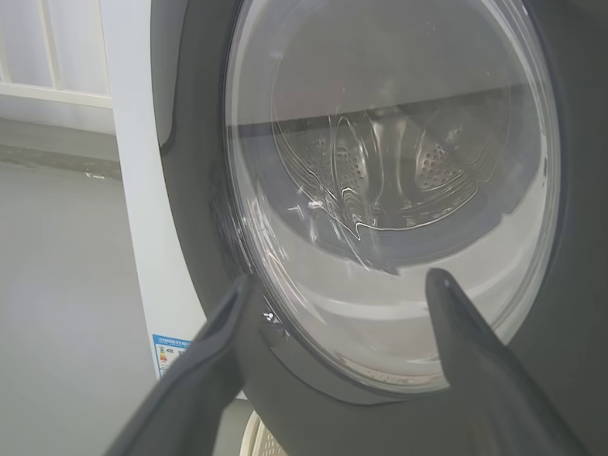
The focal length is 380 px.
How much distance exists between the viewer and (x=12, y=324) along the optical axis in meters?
0.734

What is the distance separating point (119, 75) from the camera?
0.386 metres

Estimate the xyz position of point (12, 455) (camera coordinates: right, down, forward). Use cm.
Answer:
(-37.3, 29.2, 52.6)

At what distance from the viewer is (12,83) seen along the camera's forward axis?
105.1 cm

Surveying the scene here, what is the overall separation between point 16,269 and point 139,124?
67.8 cm

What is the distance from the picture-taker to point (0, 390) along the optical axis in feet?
2.006

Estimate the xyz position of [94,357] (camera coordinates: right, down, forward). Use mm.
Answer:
(-343, 213, 674)

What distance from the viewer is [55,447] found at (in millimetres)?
539

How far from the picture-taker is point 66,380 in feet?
2.079

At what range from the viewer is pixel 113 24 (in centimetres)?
36.4

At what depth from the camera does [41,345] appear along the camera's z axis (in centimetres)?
69.4

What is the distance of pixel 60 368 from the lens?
65.4 centimetres

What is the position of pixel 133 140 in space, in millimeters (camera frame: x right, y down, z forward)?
(-176, -92, 416)
